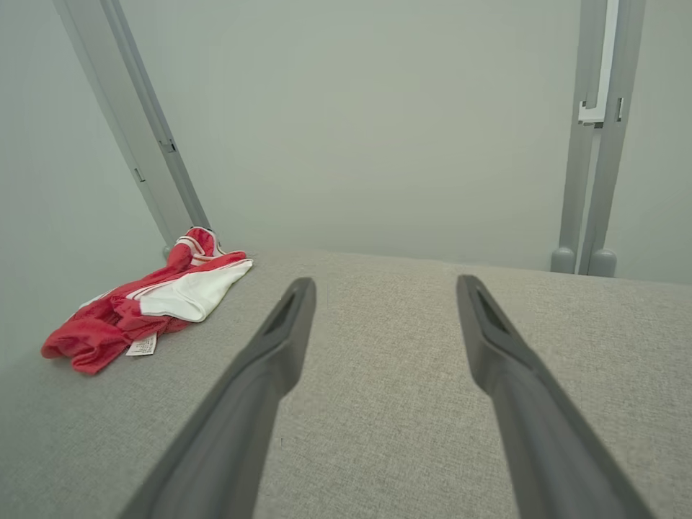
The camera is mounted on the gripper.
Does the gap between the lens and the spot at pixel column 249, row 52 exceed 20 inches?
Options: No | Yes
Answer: Yes
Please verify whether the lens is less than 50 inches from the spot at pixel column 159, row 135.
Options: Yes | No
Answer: Yes
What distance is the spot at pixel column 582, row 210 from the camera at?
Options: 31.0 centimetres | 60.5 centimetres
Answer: 60.5 centimetres
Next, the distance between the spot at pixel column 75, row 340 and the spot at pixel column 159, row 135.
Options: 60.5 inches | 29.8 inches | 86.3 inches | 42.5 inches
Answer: 29.8 inches
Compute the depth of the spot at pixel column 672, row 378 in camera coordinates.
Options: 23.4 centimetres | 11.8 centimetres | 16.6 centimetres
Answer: 23.4 centimetres
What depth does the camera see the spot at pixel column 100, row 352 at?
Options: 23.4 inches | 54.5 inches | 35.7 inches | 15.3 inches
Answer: 15.3 inches
